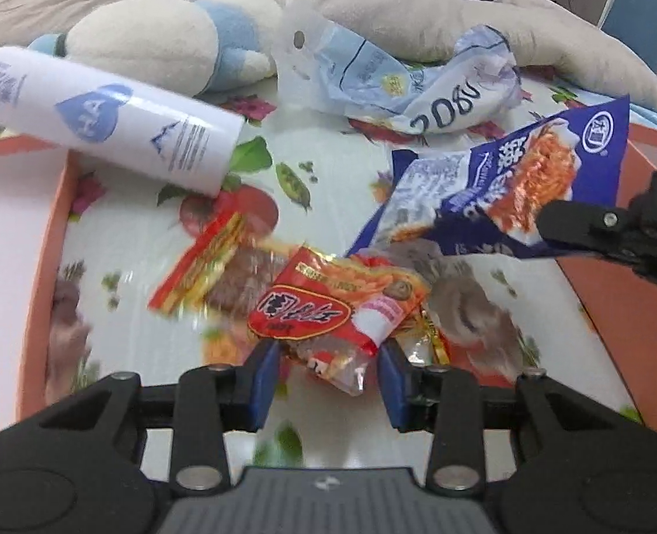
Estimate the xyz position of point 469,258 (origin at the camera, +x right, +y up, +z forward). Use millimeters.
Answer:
(99, 5, 299)

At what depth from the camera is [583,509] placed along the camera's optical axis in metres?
0.05

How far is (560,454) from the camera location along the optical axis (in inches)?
2.43

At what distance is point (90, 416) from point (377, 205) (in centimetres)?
26.4

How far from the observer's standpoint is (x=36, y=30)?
373mm

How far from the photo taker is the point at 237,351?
0.22m

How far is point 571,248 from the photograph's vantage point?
11.6cm

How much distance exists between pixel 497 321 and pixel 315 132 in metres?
0.22

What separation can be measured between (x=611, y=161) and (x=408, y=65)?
1.372 feet

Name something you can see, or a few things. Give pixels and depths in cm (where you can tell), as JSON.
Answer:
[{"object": "crinkly red plastic snack packet", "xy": [330, 315]}, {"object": "flowered sheet", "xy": [126, 283], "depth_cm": 23.6}, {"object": "blue foil snack bag", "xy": [494, 190]}]

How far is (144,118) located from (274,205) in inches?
4.23

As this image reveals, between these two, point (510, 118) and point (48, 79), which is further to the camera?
point (510, 118)

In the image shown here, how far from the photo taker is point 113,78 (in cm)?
24.0

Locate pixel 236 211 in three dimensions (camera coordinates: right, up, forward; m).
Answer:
(-0.062, 0.037, 0.290)

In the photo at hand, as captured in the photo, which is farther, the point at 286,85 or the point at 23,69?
the point at 286,85

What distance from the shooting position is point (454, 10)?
0.53 metres

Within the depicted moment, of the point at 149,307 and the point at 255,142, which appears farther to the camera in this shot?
the point at 255,142

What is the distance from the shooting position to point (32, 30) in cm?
37.3
